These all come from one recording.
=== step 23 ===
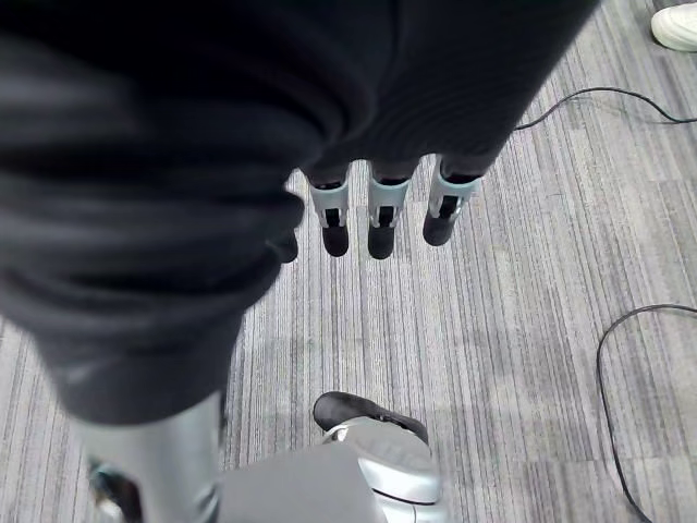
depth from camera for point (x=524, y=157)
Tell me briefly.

69.9 centimetres from the camera.

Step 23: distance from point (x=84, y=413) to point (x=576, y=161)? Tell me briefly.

Looks like 86.1 centimetres.

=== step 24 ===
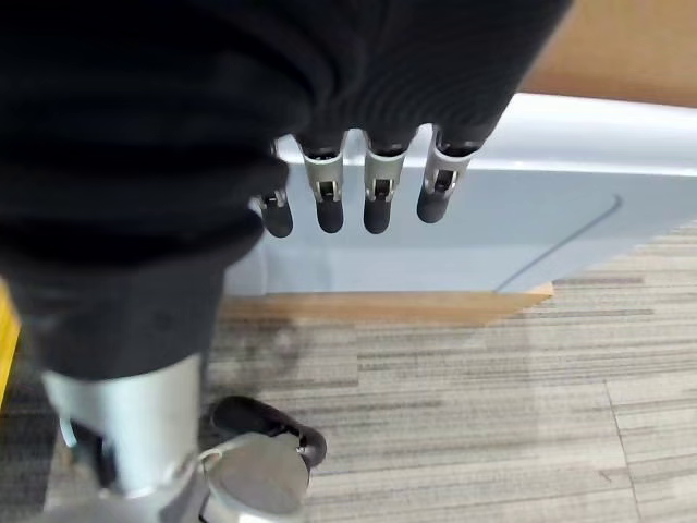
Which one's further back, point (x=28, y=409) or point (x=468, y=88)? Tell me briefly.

point (x=28, y=409)

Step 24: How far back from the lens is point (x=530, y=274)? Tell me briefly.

Looks like 40.7 centimetres.

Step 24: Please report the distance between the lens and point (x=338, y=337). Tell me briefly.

Point (x=338, y=337) sits about 61.6 centimetres away.

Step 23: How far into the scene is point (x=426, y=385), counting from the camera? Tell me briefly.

The depth is 59.9 centimetres.

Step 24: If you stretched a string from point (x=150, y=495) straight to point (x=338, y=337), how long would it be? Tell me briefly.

About 48.1 centimetres apart.

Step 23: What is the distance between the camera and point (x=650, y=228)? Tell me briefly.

That's 65.1 centimetres.

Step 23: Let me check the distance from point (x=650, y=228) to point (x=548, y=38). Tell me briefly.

Just about 80.5 centimetres.

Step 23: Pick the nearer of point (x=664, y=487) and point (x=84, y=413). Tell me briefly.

Point (x=84, y=413) is the nearer one.

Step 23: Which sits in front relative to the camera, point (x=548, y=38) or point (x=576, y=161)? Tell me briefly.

Point (x=548, y=38), by the look of it.

